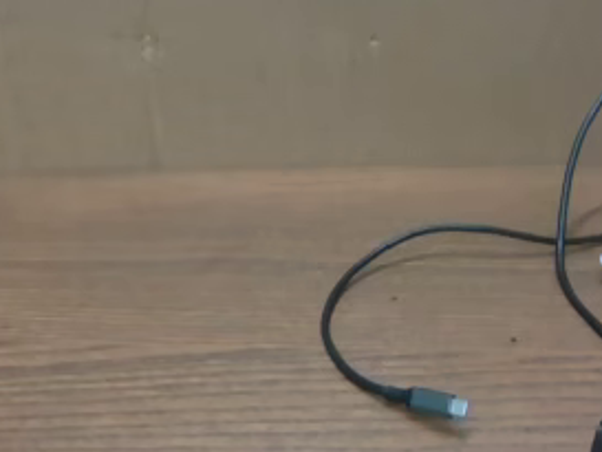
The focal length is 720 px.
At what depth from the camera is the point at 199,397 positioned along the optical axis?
1.248ft

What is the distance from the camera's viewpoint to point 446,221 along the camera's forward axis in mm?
542

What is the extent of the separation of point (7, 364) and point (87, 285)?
88 millimetres

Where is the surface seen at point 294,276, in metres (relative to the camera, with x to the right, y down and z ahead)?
(-0.005, 0.033, 0.481)

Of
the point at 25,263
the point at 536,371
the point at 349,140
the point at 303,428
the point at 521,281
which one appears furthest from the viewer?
the point at 349,140

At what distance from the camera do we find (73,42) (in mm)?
598

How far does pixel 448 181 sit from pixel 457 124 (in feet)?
0.17

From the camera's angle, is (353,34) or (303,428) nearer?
(303,428)

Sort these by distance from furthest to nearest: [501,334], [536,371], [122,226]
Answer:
[122,226]
[501,334]
[536,371]

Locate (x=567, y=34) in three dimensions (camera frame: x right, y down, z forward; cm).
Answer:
(20.9, -15.1, 57.3)

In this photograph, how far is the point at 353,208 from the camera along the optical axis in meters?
0.57

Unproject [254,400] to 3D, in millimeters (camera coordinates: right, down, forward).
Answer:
(-25, 91, 378)

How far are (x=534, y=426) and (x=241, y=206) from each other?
29.5cm

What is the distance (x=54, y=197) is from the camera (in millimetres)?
605

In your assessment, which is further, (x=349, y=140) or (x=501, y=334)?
(x=349, y=140)

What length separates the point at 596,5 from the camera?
22.15 inches

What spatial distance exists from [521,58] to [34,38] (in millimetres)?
409

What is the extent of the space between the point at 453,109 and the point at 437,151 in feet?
0.13

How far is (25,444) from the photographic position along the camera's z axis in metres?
0.35

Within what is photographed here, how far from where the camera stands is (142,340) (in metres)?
0.42

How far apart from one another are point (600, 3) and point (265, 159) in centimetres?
29.5

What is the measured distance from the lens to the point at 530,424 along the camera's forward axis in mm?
359

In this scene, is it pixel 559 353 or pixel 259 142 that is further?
pixel 259 142
